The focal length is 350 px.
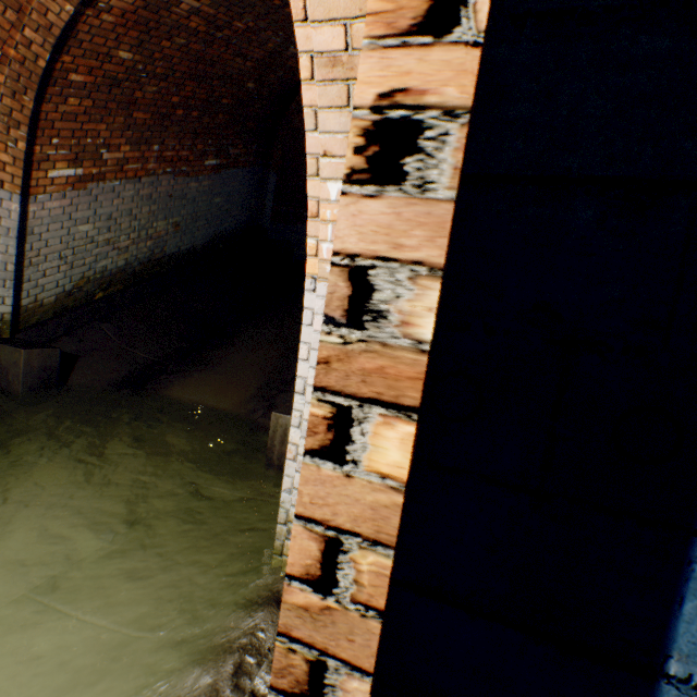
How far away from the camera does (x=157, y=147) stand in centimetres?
541

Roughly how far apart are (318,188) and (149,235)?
532 centimetres

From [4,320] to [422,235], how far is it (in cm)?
510

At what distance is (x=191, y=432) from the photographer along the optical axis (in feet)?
11.8

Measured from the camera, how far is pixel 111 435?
140 inches

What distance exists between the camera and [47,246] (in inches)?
168

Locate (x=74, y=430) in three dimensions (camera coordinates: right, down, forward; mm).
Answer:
(-2752, 826, 3502)

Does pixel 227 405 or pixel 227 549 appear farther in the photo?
pixel 227 405

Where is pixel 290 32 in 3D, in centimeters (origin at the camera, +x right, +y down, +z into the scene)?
(-100, -540, 595)

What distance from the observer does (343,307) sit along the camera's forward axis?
1.85 ft

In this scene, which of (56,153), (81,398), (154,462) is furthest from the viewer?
(56,153)

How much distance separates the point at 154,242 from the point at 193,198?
121 cm

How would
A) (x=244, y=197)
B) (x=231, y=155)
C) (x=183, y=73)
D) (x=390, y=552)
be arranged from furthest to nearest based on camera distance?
(x=244, y=197) → (x=231, y=155) → (x=183, y=73) → (x=390, y=552)

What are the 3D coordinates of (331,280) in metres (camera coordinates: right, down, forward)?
(-0.03, -0.11, 0.57)

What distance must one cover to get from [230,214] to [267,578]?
7244mm

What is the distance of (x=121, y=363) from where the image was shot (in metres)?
4.44

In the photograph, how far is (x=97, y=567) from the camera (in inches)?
75.3

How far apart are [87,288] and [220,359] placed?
210 centimetres

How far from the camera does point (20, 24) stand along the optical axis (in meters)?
3.29

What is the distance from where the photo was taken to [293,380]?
13.8 feet

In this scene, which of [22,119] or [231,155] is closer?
[22,119]

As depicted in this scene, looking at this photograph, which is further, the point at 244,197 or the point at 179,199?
the point at 244,197

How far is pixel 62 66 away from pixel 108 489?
456 cm
